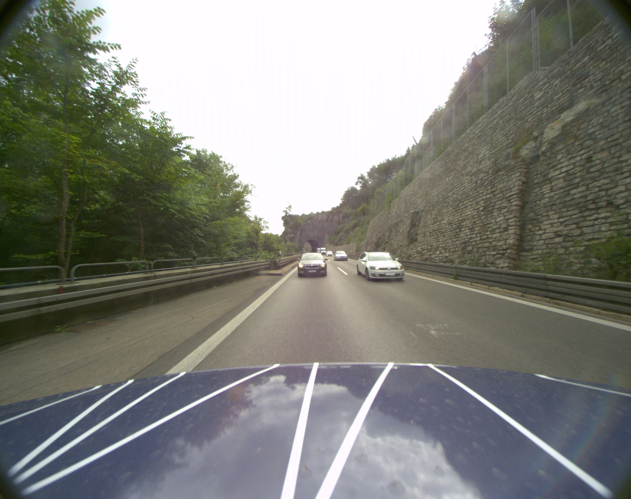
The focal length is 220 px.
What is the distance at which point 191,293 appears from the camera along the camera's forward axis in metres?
8.40

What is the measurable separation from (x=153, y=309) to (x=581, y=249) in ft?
39.9

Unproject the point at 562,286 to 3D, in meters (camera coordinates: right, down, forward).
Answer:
(6.46, 0.91, 5.81)

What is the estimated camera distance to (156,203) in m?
10.1

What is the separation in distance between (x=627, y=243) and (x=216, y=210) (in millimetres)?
19911

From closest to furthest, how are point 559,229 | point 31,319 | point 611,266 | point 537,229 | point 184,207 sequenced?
1. point 31,319
2. point 611,266
3. point 559,229
4. point 537,229
5. point 184,207

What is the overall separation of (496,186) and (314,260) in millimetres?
10488

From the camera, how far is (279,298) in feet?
26.3

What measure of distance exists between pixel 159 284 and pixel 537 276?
11816 mm

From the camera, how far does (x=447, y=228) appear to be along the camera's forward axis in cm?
1259

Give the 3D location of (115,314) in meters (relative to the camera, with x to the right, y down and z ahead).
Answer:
(-5.11, 1.58, 5.63)

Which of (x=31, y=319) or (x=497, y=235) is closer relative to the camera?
(x=31, y=319)

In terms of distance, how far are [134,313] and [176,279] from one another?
5.55ft

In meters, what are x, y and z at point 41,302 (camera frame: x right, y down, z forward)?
(-5.27, 0.97, 4.24)

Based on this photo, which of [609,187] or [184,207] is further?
[184,207]

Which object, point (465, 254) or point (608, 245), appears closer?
point (608, 245)

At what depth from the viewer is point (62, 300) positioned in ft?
15.0

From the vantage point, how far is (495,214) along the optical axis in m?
9.32

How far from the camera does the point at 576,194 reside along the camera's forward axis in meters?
6.69

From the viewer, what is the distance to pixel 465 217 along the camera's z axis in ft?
36.7

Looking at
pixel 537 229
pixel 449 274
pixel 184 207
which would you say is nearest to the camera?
pixel 537 229

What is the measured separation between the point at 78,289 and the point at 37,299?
0.81 metres

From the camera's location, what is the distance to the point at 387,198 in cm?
2897
